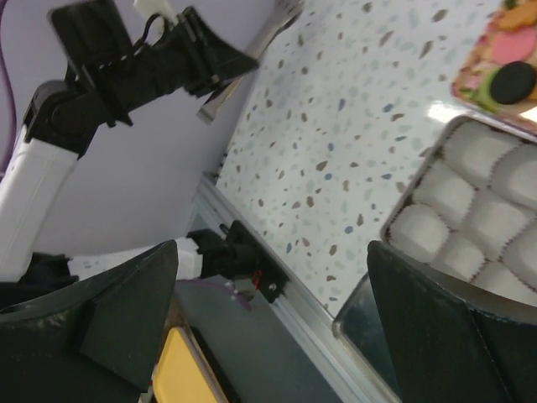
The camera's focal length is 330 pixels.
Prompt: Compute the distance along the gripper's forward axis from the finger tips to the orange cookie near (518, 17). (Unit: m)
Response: 0.315 m.

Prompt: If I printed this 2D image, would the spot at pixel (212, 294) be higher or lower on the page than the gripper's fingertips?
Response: Lower.

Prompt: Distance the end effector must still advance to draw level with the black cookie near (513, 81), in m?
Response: 0.250 m.

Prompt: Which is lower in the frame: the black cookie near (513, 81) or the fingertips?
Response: The fingertips.

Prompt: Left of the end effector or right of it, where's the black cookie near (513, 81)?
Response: Right.

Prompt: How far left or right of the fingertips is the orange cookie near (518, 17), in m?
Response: Right 0.274 m.

